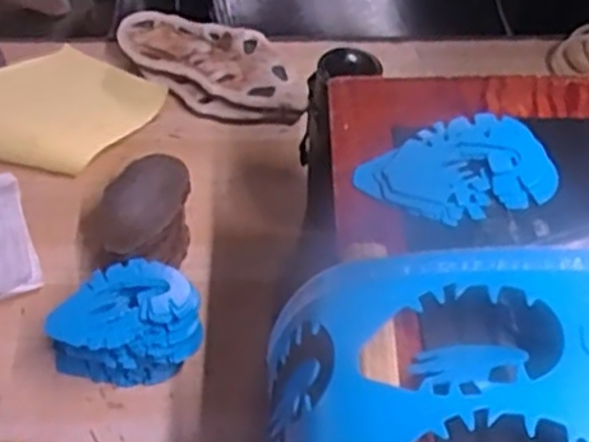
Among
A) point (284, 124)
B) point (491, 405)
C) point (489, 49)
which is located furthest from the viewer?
point (489, 49)

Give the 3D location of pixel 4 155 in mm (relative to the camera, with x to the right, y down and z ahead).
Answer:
(-363, -83, 998)

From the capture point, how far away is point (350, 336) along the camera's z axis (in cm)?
51.6

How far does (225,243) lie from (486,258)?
0.439 metres

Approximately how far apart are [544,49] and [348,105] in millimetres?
552

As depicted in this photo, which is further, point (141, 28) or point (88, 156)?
point (141, 28)

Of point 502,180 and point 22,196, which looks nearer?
point 502,180

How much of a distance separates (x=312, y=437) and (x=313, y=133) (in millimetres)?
460

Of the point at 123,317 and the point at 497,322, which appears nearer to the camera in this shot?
the point at 497,322

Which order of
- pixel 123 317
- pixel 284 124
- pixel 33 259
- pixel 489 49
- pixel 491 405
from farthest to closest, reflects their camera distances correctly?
pixel 489 49, pixel 284 124, pixel 33 259, pixel 123 317, pixel 491 405

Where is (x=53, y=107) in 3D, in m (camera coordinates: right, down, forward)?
(-0.308, -0.145, 1.017)

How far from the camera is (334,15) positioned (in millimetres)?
1453

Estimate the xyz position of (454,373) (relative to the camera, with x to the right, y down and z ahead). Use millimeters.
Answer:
(98, 93, 493)

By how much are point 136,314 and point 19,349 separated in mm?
162

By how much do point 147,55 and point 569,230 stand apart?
666 millimetres

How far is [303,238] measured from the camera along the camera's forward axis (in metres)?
0.917

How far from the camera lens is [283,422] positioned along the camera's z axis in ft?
1.796

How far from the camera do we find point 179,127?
1031 millimetres

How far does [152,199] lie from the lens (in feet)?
2.813

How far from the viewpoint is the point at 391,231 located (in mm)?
608

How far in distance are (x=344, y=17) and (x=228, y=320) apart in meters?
0.778

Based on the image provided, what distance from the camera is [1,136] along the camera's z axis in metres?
1.004

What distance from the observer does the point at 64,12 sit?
7.339 ft
